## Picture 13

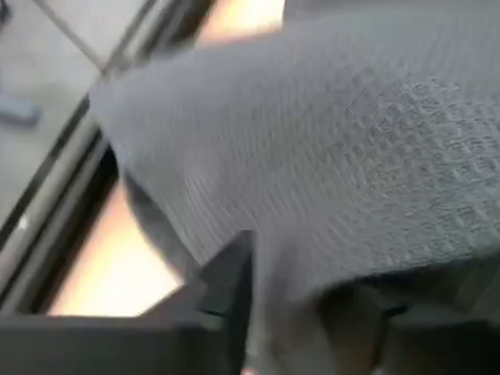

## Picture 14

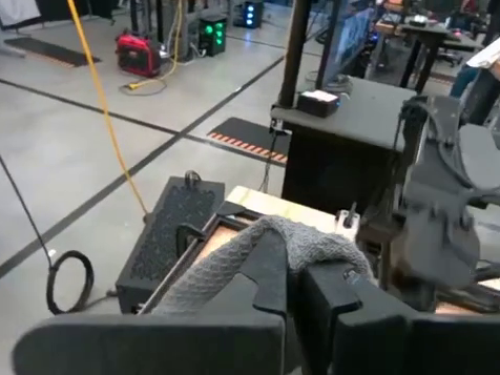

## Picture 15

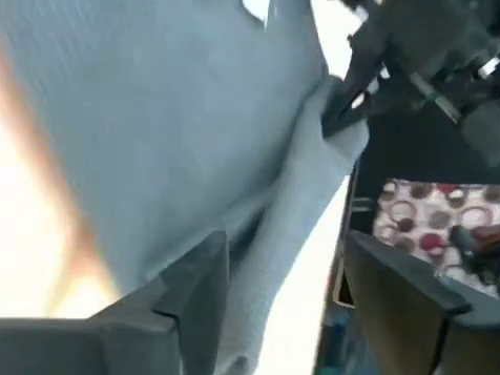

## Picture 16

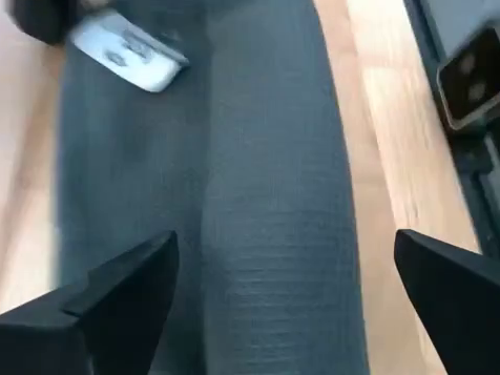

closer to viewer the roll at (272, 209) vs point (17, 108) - The roll at (272, 209)
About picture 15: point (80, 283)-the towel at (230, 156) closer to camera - Point (80, 283)
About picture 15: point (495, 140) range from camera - 20.6 centimetres
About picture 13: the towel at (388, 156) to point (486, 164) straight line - 2.2 centimetres
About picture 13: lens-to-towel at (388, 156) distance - 8.8 centimetres
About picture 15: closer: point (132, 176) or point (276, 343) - Point (132, 176)
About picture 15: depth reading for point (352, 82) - 25.0 centimetres
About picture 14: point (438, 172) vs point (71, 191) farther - Point (71, 191)
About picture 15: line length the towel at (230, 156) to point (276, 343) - 14.5 centimetres
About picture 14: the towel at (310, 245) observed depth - 8.9 centimetres
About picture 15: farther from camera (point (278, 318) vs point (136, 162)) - Point (278, 318)
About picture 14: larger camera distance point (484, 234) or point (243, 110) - Point (243, 110)
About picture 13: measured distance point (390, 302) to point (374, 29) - 7.9 centimetres
